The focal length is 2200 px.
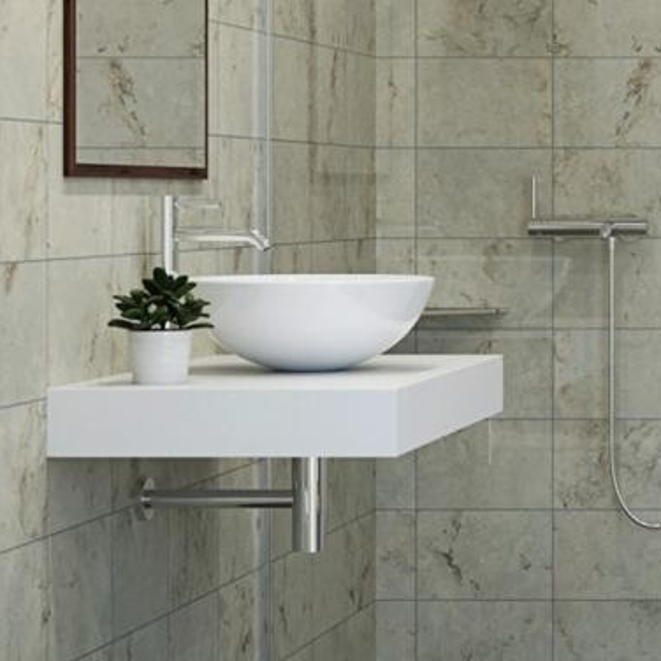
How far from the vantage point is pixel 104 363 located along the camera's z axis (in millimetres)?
3970

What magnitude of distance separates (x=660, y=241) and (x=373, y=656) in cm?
108

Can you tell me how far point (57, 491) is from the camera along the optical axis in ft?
12.3

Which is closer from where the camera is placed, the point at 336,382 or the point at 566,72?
the point at 336,382

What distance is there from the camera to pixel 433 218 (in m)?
4.70

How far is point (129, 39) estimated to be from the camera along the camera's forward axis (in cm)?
402

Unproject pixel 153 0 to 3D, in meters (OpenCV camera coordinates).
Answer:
(-0.33, -0.62, 4.14)

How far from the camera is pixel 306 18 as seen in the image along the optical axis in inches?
189

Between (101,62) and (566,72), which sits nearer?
(101,62)

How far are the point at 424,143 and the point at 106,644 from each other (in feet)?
4.46

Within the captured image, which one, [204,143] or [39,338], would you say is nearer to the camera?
[39,338]

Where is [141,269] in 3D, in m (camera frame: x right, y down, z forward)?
(-0.36, -0.11, 4.16)

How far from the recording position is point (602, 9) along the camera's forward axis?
4.63 m

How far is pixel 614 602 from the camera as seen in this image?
467 cm

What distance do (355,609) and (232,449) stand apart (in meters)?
1.19

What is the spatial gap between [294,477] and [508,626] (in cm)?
91

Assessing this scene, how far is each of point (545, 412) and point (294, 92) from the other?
0.89 meters

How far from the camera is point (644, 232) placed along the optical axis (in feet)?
15.2

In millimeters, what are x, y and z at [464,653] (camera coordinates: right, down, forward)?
(289, 693, 4718)

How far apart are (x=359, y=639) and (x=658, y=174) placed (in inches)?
46.6

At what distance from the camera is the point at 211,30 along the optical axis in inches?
178
